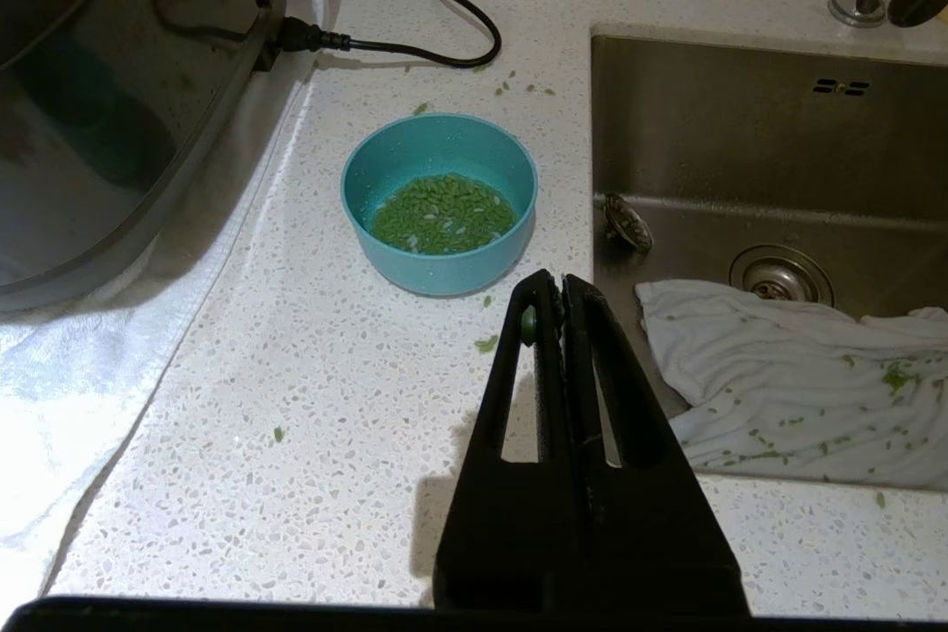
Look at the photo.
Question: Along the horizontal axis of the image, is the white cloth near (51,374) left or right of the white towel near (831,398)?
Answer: Left.

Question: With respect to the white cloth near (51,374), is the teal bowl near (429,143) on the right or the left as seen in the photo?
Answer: Right.

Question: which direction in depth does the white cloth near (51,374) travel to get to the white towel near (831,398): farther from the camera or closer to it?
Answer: Farther.

